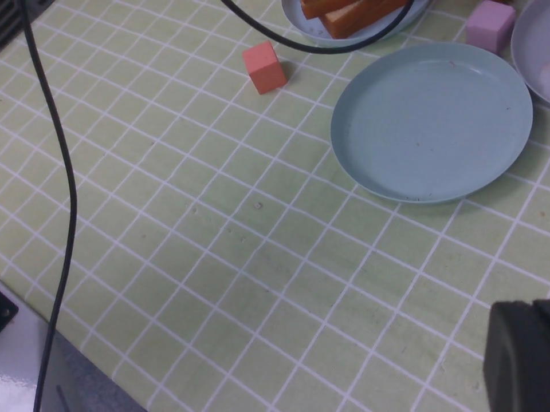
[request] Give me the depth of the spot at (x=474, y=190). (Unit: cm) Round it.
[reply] Roughly 44 cm.
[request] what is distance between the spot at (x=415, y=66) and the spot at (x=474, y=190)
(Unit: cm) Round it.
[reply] Roughly 17 cm.
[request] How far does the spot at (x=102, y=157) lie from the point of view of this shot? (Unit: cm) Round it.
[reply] Roughly 63 cm.
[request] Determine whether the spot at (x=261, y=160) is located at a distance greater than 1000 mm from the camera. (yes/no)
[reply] No.
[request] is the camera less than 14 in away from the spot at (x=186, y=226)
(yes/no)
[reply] No.
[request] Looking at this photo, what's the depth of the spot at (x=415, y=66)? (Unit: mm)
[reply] Roughly 538 mm.
